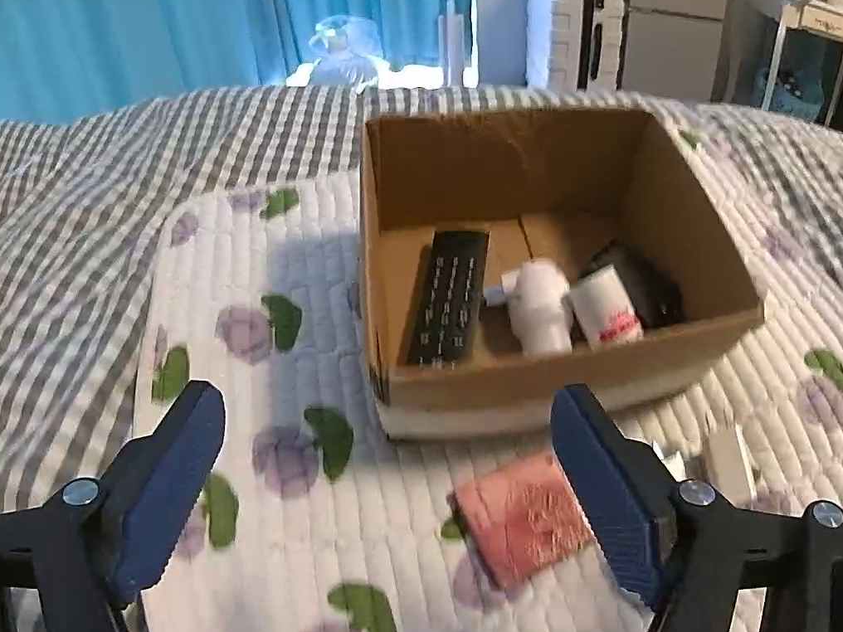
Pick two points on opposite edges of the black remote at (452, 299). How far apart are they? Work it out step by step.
Actual size ~ 4.5 cm
Opposite edges: (417, 291), (481, 307)
Size in the image = sqrt((481 - 417)**2 + (307 - 291)**2) = 66 px
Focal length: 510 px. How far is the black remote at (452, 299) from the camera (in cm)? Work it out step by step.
Depth = focal length * actual size / size in the image = 510 * 4.5 / 66 = 34.8 cm
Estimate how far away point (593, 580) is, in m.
0.23
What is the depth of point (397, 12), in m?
1.93
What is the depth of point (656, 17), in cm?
140.1
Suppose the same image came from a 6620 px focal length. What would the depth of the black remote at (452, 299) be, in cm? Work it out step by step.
Depth = focal length * actual size / size in the image = 6620 * 4.5 / 66 = 451.4 cm
